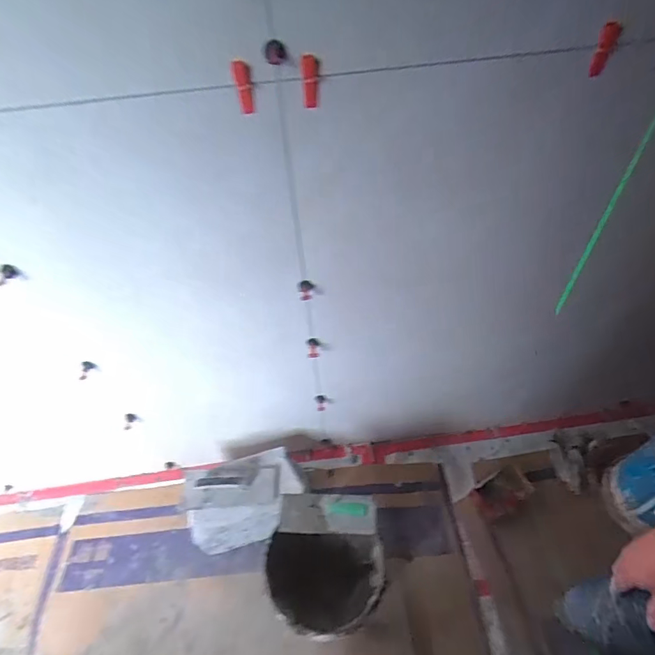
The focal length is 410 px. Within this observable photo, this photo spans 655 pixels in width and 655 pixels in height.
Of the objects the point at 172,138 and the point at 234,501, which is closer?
the point at 172,138

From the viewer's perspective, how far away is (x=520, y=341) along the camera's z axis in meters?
1.31

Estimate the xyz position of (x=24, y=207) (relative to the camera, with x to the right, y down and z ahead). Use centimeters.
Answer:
(-54.7, -21.7, 74.8)

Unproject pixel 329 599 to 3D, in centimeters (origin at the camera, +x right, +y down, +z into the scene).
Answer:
(0.4, 71.7, 109.5)

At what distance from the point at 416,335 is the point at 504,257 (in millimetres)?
325

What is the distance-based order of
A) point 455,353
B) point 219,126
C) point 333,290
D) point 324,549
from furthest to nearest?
point 455,353 → point 324,549 → point 333,290 → point 219,126

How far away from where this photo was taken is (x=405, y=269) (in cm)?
104.0

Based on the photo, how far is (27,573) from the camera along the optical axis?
4.373 feet

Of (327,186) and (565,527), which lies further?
(565,527)

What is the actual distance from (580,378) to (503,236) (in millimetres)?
730

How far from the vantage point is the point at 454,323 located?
4.039 feet

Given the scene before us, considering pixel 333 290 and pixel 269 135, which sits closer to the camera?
pixel 269 135

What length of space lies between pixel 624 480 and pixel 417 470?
65.3 cm

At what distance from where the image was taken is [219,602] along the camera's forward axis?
1235 mm

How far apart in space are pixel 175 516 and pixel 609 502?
145.1cm

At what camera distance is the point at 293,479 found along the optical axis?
4.042 ft

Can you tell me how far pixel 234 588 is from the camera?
4.098 feet

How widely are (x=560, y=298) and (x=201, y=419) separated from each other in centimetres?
113.9

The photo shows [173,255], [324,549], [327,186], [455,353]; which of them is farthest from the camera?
[455,353]

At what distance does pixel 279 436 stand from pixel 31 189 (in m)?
1.00

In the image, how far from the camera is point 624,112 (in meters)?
0.79

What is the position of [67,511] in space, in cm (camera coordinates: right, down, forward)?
(-91.1, 64.7, 145.6)

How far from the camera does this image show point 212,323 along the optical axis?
103.9cm
